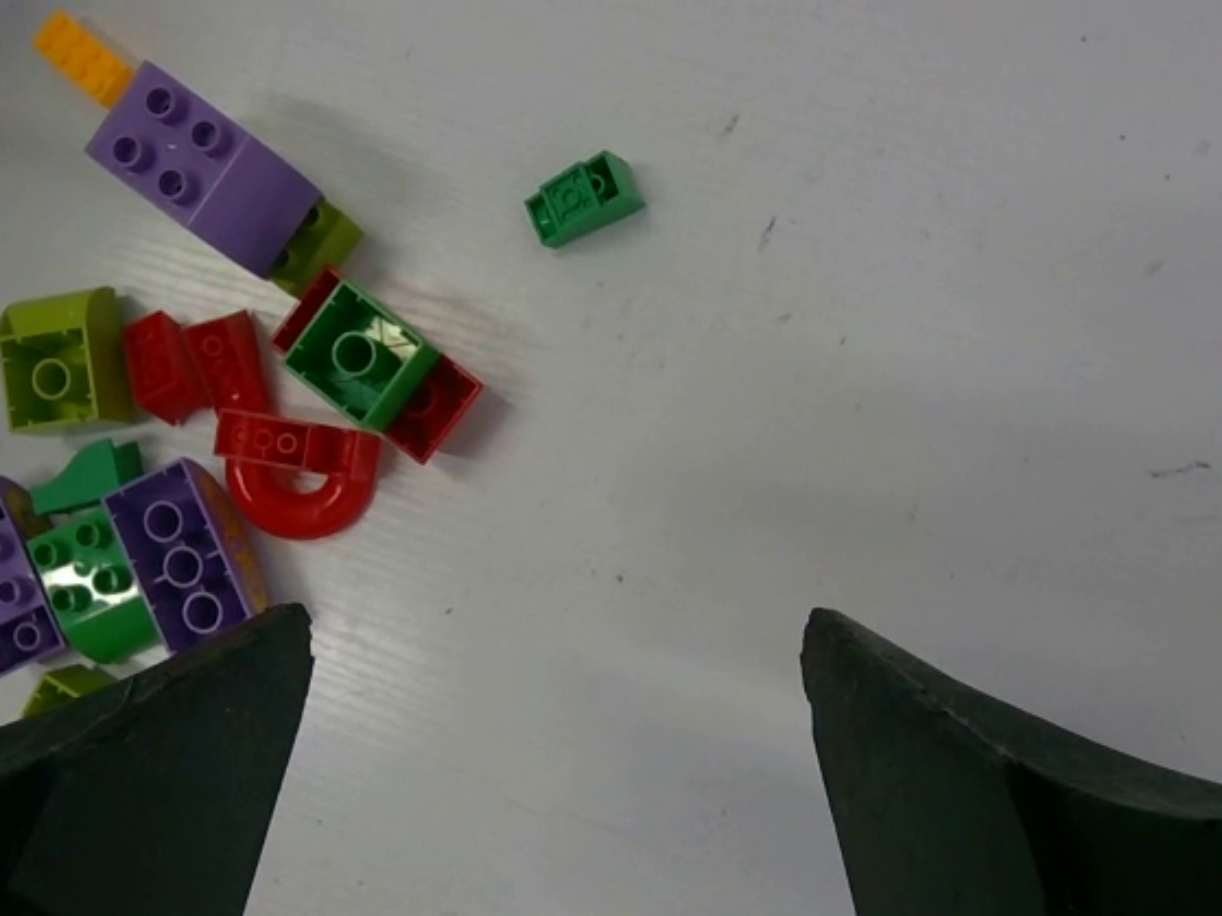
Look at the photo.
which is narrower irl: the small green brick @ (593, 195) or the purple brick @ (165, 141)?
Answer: The small green brick.
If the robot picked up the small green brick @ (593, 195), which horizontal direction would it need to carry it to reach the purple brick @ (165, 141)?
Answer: Left.
